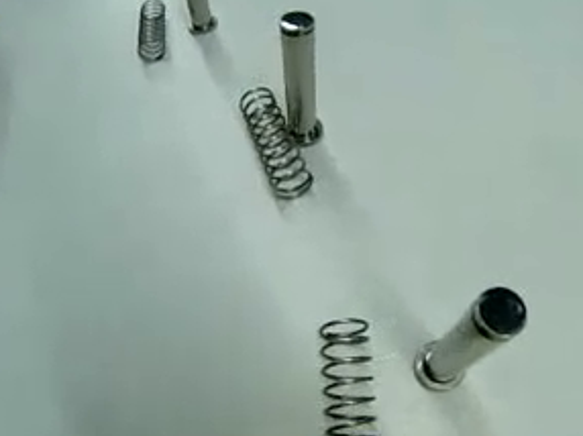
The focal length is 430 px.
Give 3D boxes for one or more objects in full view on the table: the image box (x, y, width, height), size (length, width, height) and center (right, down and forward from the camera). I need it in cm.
- silver metal pin: [414, 287, 114, 104], [1.3, 1.3, 5.9], [4.3, 3.5, 10.3] cm

